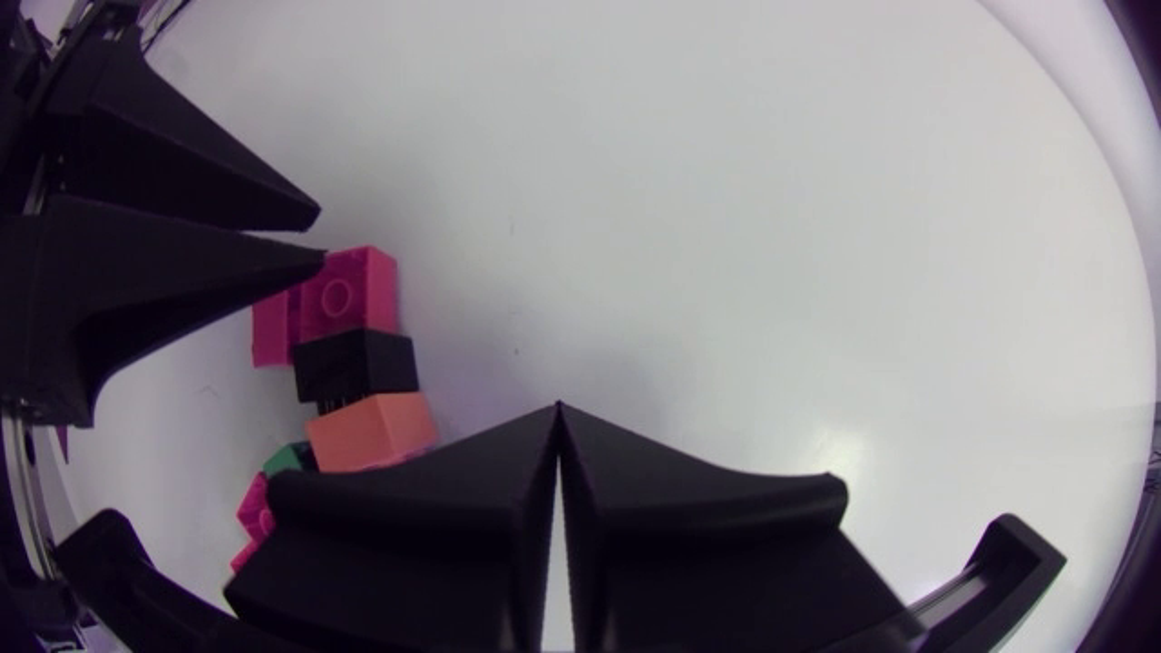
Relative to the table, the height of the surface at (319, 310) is 2.4 cm.
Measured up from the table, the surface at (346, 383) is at 3.0 cm.
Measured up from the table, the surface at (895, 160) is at 0.0 cm.
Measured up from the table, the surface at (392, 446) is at 2.3 cm.
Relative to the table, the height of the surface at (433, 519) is 8.8 cm.
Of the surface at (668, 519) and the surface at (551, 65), the surface at (551, 65) is lower.
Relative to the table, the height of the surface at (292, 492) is 9.0 cm.
